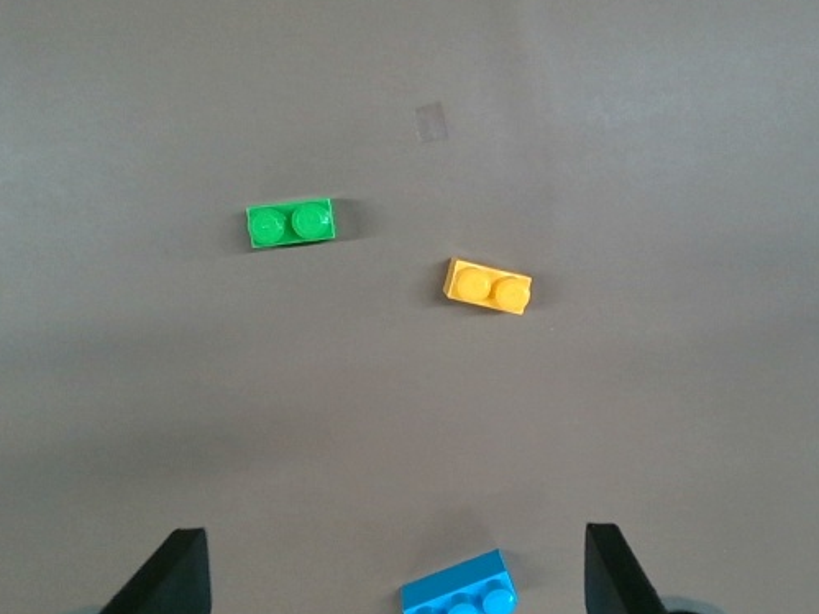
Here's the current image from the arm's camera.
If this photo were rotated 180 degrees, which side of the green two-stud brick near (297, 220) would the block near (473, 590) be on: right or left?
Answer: Left.
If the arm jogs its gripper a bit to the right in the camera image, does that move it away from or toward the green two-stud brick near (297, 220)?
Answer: Away from.
